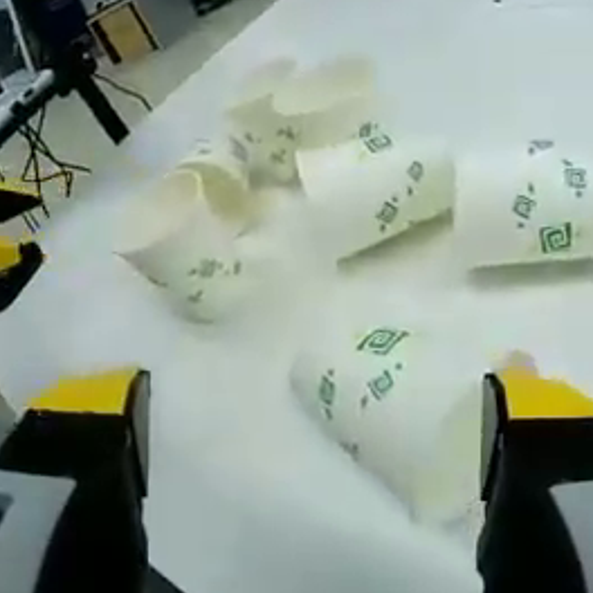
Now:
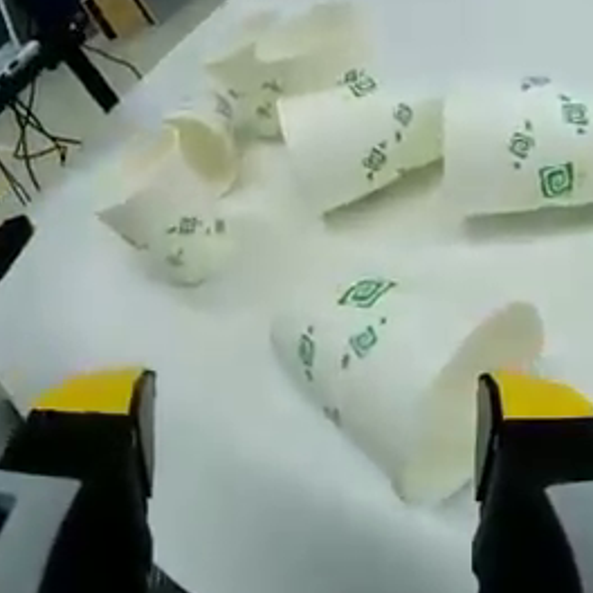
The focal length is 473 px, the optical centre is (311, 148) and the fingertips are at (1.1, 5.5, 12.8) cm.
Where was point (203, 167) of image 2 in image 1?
[221, 209]
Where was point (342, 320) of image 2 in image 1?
[360, 364]
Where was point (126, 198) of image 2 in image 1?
[150, 243]
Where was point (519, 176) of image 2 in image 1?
[522, 234]
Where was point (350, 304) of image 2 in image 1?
[368, 350]
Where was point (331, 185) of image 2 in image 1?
[346, 233]
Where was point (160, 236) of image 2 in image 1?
[181, 277]
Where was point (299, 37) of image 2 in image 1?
[317, 91]
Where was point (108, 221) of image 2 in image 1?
[130, 261]
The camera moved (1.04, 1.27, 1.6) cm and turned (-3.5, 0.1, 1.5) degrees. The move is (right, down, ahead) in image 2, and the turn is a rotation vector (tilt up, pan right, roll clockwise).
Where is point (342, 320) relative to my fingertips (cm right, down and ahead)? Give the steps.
Same point in image 1: (360, 364)
Lens distortion: too large to triangulate
Estimated depth ~ 15.1 cm
Right of the camera ~ 1.0 cm
Down from the camera ~ 5.7 cm
From the fingertips = (right, down, depth) - fingertips = (1.0, 5.7, 15.1) - (1.1, 5.5, 12.8) = (-0.1, 0.2, 2.3) cm
Between the fingers? no
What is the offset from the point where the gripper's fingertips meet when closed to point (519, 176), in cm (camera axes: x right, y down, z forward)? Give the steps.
Same point in image 1: (522, 234)
Lens distortion: too large to triangulate
Estimated depth ~ 18.6 cm
Right of the camera ~ 8.8 cm
Down from the camera ~ 1.2 cm
From the fingertips = (right, down, depth) - fingertips = (8.8, 1.2, 18.6) - (1.1, 5.5, 12.8) = (7.7, -4.3, 5.8) cm
Between the fingers? no
